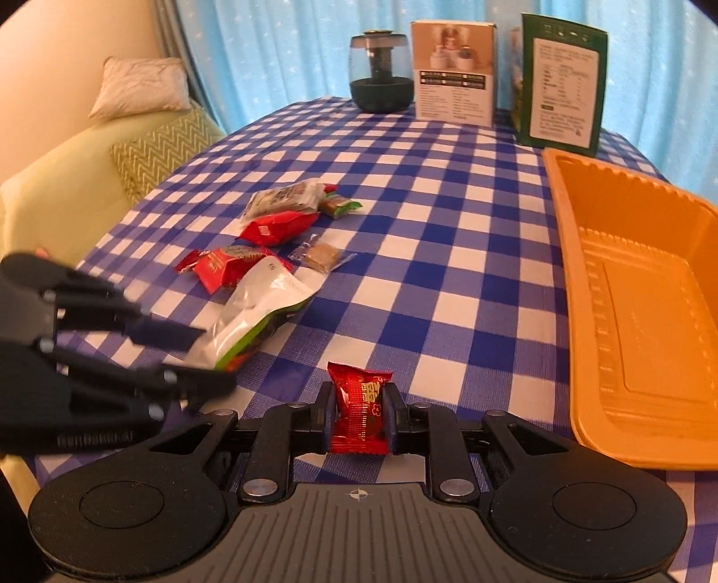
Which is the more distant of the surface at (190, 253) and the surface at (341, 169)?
the surface at (341, 169)
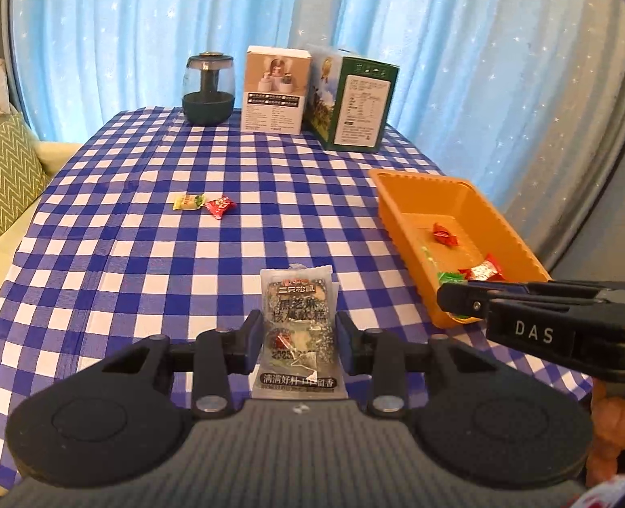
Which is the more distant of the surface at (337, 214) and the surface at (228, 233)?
the surface at (337, 214)
